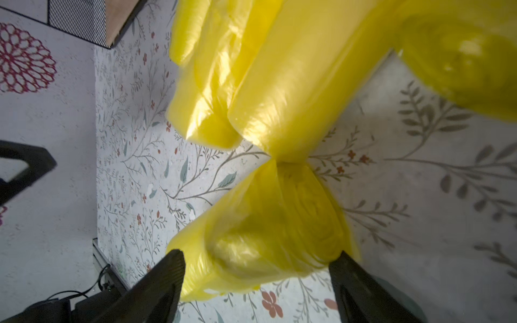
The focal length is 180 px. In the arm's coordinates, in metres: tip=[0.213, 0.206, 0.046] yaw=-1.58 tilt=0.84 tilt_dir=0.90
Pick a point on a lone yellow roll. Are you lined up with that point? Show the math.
Lone yellow roll: pixel (265, 231)
Spot straight below the gripper: (257, 261)
Error right in the picture ≈ 0.007 m
Error up in the picture ≈ 0.016 m
Picture right, in the arm's axes = (cos(yaw), sin(yaw)) = (cos(-1.58), sin(-1.58)) = (-0.009, -1.000)
Picture up, in the arm's axes = (-sin(yaw), cos(yaw)) = (1.000, -0.009)
Move = error right × picture right + error up × picture up = 0.007 × (-0.009, -1.000) + 0.016 × (1.000, -0.009) = (0.016, -0.007) m
Target = tip + move = (0.213, 0.206) + (0.016, -0.007) = (0.229, 0.199) m
Length of the move = √(0.016² + (-0.007)²) = 0.017 m
Lined up (within 0.02 m)? 0.017 < 0.02, so yes
